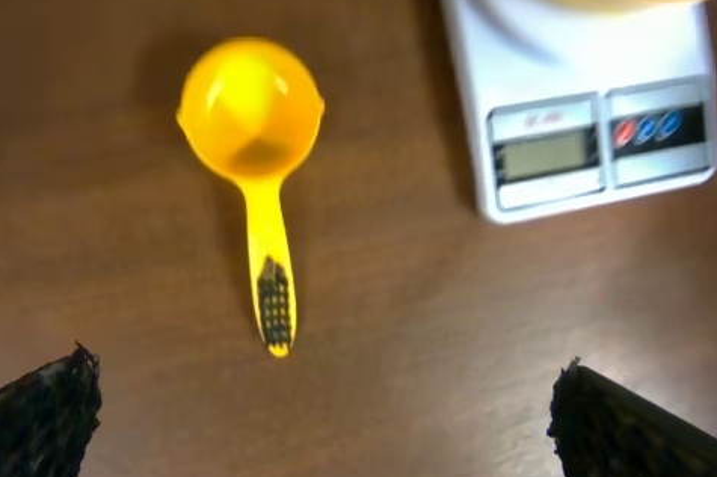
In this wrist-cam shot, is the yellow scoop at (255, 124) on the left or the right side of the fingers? Left
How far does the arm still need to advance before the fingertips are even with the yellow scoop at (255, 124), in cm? Approximately 18.0 cm
